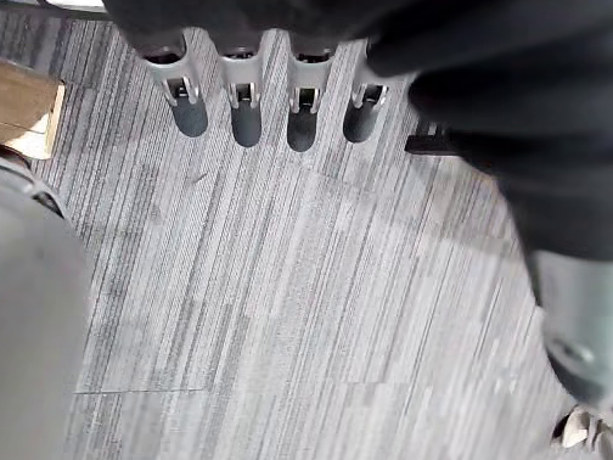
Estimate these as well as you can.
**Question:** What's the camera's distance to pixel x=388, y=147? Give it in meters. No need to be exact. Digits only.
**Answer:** 0.80

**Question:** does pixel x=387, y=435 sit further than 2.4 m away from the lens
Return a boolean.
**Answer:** False

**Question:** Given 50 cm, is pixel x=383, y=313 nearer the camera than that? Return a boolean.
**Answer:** False

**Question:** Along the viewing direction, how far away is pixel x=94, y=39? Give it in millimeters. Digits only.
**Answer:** 519

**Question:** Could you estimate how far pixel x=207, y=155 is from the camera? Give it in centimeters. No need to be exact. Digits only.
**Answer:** 63

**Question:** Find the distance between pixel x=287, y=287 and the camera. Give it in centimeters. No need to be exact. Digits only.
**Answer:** 75

